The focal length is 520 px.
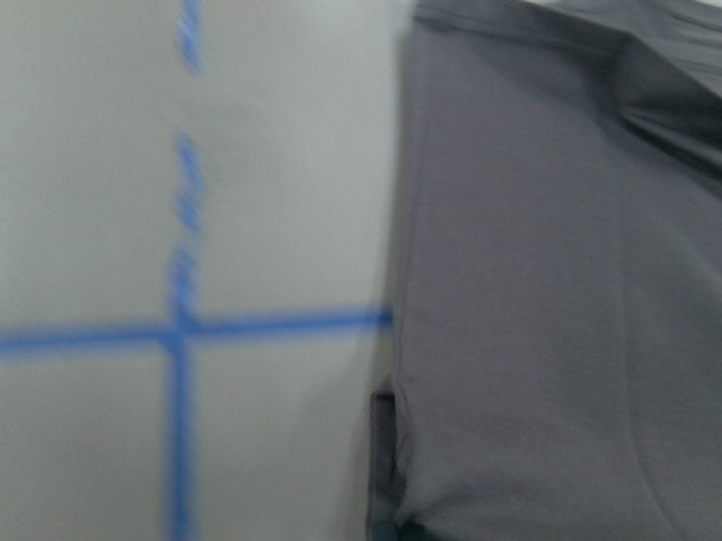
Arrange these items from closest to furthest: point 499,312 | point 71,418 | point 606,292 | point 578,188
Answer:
1. point 71,418
2. point 499,312
3. point 606,292
4. point 578,188

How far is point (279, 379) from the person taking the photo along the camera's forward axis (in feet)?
0.74

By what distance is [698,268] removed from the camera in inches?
11.29

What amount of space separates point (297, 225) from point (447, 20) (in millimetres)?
175

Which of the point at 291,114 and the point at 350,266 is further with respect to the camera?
the point at 291,114

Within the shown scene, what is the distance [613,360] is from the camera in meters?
0.26

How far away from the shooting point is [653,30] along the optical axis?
33.8 centimetres

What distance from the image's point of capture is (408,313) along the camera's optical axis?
24.4 centimetres

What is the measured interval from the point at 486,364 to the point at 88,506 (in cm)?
17.5

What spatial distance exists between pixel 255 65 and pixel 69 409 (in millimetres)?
201

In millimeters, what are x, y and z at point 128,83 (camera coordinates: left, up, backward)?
(126, 103, -283)

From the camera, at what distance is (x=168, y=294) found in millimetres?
237

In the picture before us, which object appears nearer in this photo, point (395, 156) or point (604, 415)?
point (604, 415)

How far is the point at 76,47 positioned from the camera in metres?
0.29

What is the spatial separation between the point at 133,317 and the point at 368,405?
110mm

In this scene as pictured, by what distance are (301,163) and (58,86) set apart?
0.452ft

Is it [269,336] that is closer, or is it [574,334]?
[269,336]

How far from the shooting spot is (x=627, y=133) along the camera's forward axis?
0.32m

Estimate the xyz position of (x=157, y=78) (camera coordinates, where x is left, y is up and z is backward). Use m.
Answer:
(0.112, 0.107, -0.287)

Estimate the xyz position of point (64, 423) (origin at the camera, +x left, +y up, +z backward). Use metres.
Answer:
(0.120, -0.061, -0.211)

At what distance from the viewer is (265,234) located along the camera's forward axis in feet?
0.83

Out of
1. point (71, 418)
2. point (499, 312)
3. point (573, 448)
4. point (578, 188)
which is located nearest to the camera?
point (71, 418)
